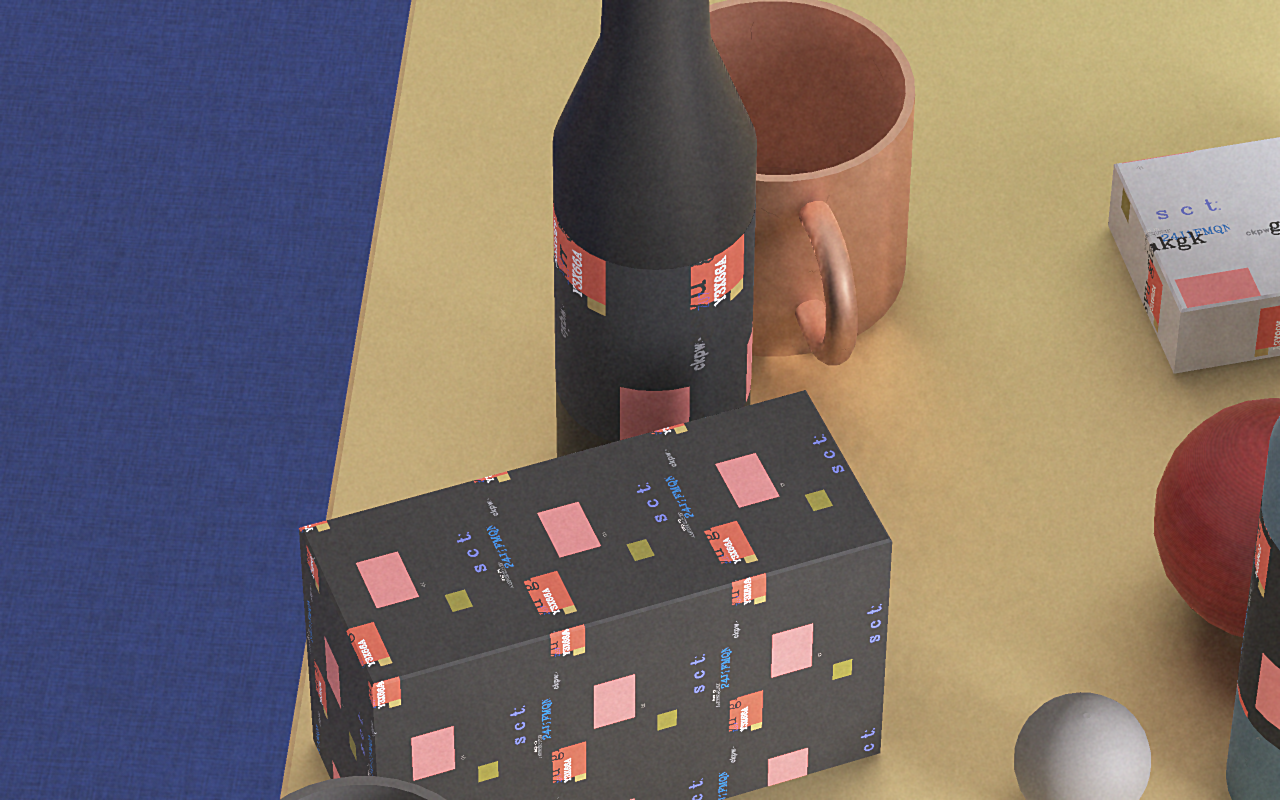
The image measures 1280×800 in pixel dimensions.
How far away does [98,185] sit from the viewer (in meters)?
2.55

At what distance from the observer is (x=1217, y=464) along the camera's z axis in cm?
146.3

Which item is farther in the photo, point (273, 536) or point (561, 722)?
point (273, 536)

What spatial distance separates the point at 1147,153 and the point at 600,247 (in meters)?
0.28

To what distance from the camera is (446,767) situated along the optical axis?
4.581 feet

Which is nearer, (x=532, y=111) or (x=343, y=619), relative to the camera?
(x=343, y=619)

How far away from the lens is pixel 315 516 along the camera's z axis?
238.3cm

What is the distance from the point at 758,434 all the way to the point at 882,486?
0.12 meters

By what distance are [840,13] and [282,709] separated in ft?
2.60

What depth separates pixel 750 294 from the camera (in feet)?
4.87

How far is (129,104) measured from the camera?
8.498ft

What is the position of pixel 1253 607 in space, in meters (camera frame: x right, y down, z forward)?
(0.173, 0.059, 1.399)

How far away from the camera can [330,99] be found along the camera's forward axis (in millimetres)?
2593

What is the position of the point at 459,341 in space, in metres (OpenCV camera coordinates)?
(-0.058, -0.019, 1.588)

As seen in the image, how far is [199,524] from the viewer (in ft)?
7.80

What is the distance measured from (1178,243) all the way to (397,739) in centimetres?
34.3

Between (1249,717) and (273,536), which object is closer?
(1249,717)

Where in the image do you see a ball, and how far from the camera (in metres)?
(1082, 751), 1.419 metres
